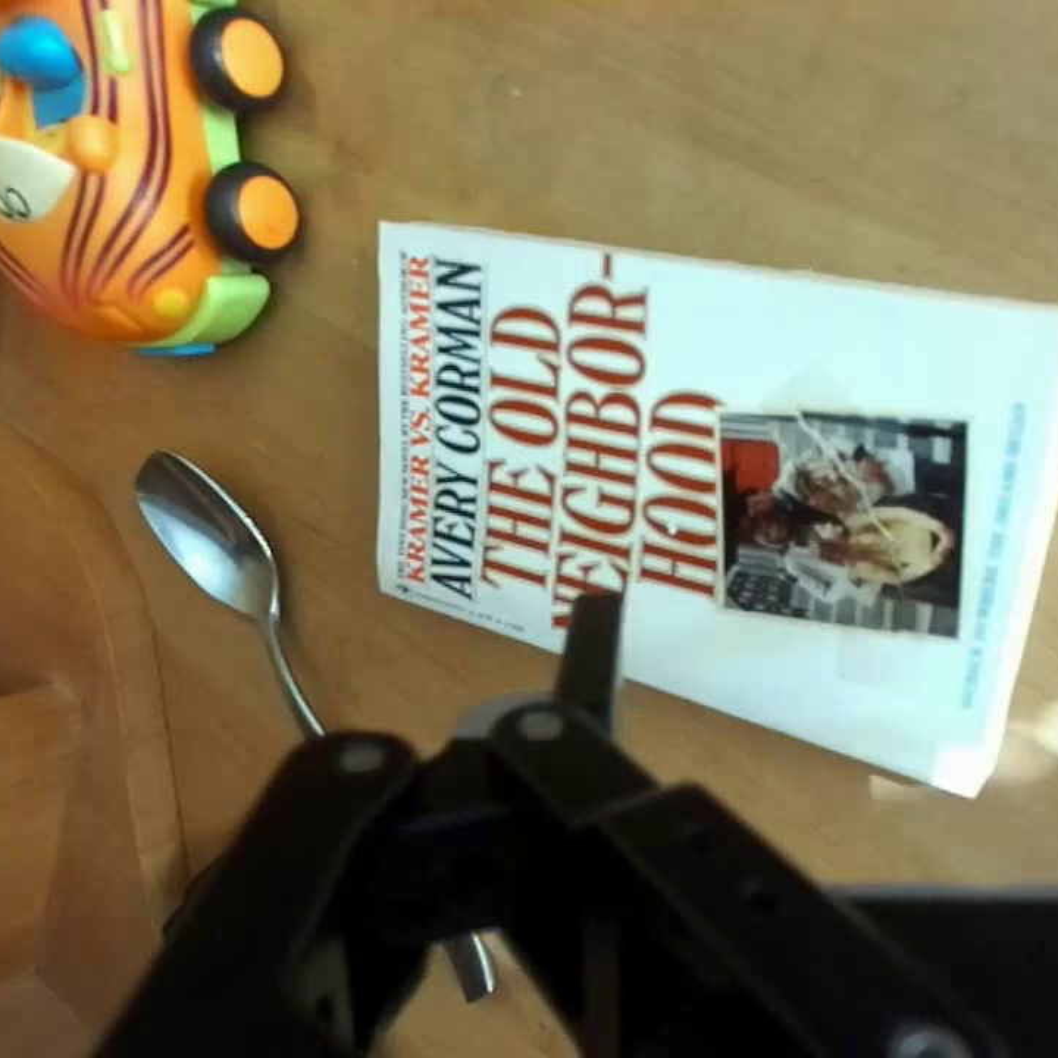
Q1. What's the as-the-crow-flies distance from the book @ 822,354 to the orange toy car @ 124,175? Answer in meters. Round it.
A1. Somewhere around 0.20 meters.

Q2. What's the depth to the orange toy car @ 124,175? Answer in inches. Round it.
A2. About 12 inches.

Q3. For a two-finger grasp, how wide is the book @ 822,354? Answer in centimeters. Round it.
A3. It measures about 11 centimeters.

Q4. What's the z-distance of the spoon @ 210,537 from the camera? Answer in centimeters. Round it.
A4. The camera is 36 centimeters from the spoon @ 210,537.

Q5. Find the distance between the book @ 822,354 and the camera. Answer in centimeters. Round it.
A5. It's 24 centimeters away.

